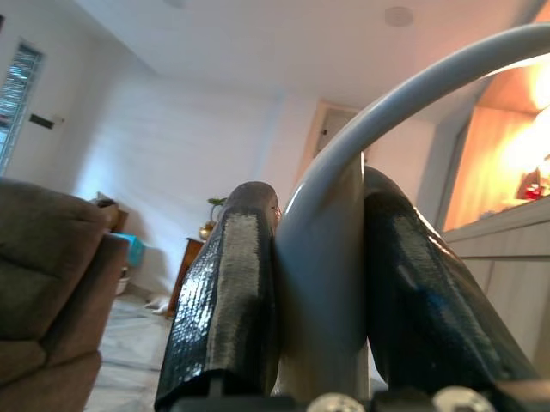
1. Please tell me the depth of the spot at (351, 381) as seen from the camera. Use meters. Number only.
0.075
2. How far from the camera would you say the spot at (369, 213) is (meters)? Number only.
0.070
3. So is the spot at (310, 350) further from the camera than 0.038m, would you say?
Yes
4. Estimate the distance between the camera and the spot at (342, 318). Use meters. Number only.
0.068
